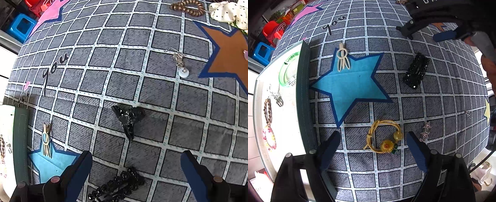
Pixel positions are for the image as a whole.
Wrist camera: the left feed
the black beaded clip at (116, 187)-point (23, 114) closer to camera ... The black beaded clip at (116, 187)
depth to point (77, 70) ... 19 centimeters
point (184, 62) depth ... 15 centimeters
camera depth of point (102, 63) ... 18 centimeters
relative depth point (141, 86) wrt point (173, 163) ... 3 centimeters
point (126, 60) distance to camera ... 17 centimeters
